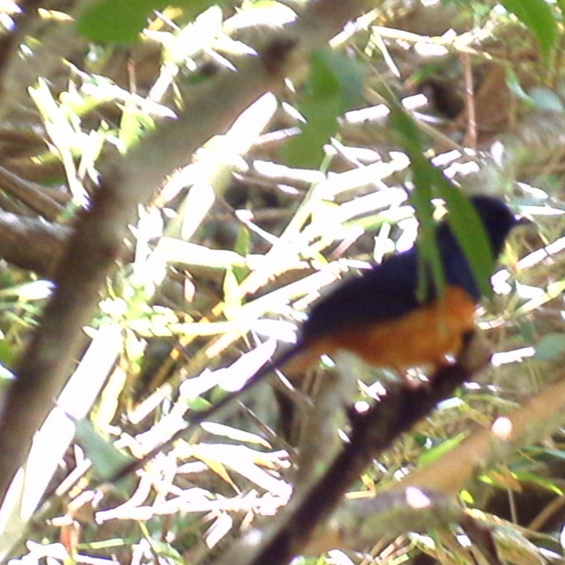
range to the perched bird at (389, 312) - 729 millimetres.
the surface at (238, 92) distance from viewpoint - 419 millimetres.
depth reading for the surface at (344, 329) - 734 millimetres.
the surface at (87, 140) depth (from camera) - 763 millimetres.
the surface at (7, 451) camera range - 435 millimetres.
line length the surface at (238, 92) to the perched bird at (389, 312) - 323 millimetres.
